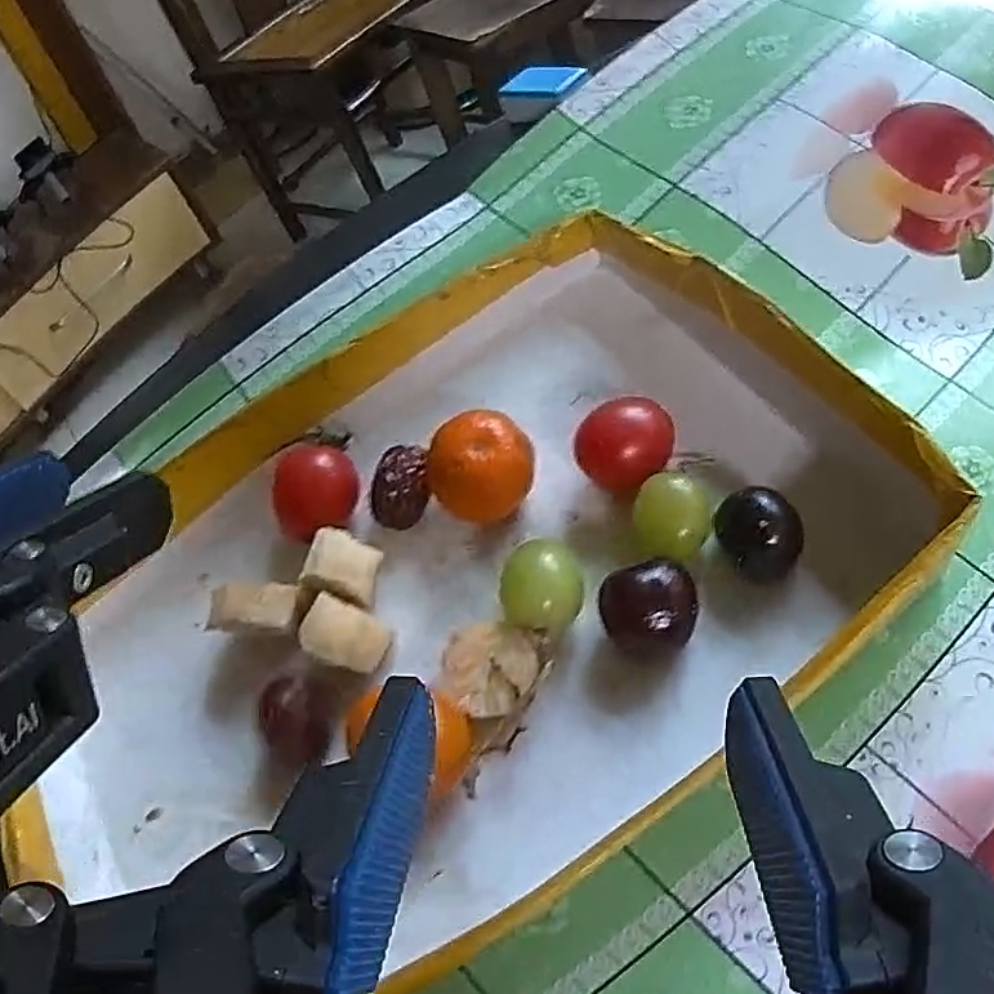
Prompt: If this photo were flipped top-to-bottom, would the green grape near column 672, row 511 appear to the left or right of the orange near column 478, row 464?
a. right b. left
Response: a

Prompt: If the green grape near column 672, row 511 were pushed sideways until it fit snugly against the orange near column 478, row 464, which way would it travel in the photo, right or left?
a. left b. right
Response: a

